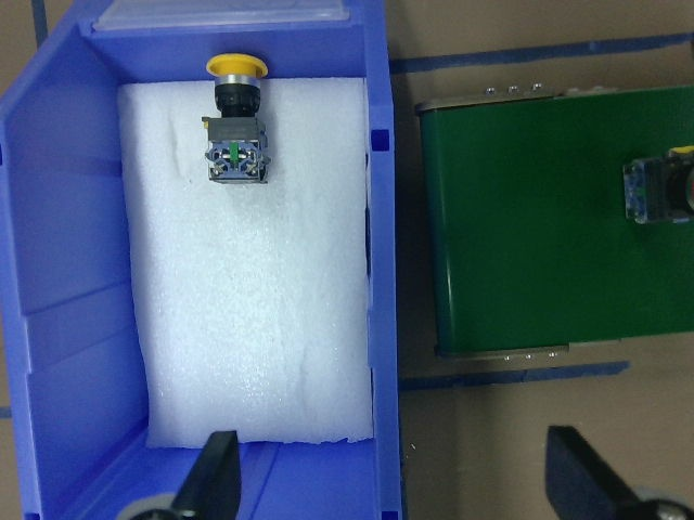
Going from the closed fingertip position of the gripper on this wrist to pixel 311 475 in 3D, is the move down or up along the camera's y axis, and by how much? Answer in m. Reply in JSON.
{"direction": "down", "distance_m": 0.092}

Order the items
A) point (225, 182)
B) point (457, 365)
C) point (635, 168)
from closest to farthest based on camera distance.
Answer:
1. point (635, 168)
2. point (225, 182)
3. point (457, 365)

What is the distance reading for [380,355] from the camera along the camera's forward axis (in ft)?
0.852

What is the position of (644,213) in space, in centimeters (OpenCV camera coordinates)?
(17.6, -2.7, 30.0)

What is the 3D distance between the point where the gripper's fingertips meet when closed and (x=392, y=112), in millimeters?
154

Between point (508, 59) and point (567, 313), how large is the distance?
0.604ft

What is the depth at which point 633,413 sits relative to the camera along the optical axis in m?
0.383

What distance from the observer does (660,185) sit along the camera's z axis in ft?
0.950

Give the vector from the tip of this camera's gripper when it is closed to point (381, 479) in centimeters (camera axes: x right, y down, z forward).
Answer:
(0.4, 5.8, 10.3)

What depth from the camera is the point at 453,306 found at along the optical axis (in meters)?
0.318

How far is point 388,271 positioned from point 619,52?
25.0 cm

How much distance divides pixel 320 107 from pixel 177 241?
0.452 ft

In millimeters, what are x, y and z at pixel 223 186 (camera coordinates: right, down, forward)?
(-90, -51, 352)

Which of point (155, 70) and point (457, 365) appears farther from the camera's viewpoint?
point (457, 365)

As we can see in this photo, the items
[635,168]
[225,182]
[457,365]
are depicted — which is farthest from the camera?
[457,365]

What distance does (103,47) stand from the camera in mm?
307

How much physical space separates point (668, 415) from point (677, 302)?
0.402 ft

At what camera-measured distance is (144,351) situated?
1.199 ft

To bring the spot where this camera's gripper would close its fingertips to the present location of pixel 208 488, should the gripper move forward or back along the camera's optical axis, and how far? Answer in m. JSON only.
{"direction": "back", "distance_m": 0.044}

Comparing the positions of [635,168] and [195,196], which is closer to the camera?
[635,168]

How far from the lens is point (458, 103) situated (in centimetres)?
31.2

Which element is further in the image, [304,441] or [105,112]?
[304,441]

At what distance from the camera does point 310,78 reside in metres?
0.340

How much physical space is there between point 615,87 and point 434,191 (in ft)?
0.536

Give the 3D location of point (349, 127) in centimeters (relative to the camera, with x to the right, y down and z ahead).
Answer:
(-0.1, -9.0, 34.3)

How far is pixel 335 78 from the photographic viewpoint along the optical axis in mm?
341

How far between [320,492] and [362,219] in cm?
18.7
